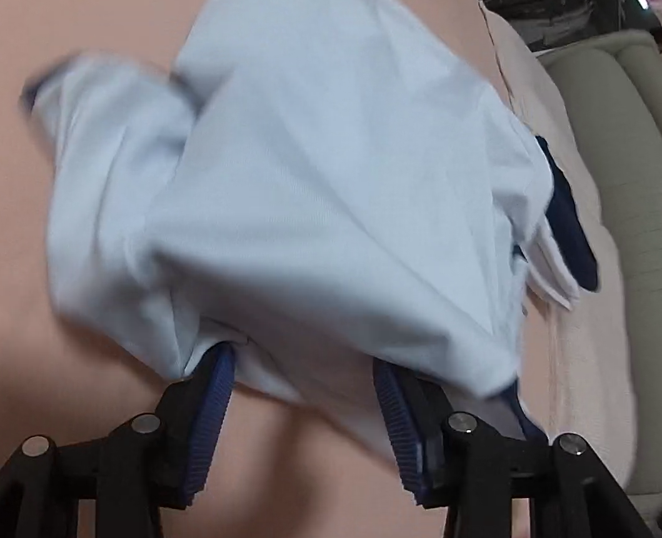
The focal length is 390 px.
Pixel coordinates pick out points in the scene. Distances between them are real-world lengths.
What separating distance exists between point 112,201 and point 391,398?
0.327 feet

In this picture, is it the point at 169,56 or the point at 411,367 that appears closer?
the point at 411,367

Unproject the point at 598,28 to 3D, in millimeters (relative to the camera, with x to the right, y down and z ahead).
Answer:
(1731, -1464, 1655)

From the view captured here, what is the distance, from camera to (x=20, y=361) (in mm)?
95

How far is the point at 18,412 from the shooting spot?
3.52 inches

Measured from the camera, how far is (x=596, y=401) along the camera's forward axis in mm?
485

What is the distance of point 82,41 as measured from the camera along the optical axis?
4.98 inches

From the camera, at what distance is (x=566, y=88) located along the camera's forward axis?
1.159 metres

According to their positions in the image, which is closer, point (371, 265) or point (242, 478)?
point (371, 265)

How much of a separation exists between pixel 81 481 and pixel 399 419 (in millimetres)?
77

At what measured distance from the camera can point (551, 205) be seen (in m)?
0.380

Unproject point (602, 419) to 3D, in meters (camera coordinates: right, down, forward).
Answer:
(0.443, 0.246, 0.481)

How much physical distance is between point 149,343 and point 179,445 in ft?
0.157

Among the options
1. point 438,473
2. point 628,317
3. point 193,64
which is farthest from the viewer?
point 628,317

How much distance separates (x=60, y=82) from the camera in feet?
0.345

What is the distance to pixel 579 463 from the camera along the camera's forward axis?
65 mm

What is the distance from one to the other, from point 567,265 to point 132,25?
0.499 meters

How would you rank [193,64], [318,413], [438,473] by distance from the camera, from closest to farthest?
[438,473], [193,64], [318,413]

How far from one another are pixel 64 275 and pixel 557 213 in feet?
1.475

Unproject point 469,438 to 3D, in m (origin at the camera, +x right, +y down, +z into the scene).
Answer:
(0.031, 0.037, 0.076)

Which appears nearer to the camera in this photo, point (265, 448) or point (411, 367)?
point (411, 367)

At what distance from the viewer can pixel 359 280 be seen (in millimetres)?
103

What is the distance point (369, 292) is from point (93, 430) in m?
0.104
